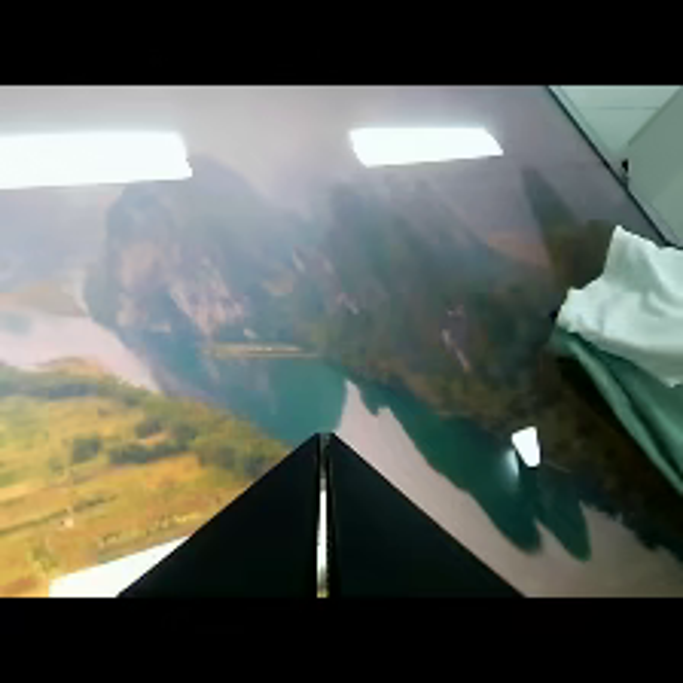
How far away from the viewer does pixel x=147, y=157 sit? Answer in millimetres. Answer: ~808 millimetres.
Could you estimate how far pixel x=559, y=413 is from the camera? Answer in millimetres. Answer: ~828 millimetres.
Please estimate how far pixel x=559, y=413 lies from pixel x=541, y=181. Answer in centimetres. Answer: ~39.9 centimetres.
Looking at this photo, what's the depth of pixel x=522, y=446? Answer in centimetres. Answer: ~78.1 centimetres.
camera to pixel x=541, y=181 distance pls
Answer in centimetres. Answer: ~106.4 centimetres.
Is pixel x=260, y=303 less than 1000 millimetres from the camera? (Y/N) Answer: Y.
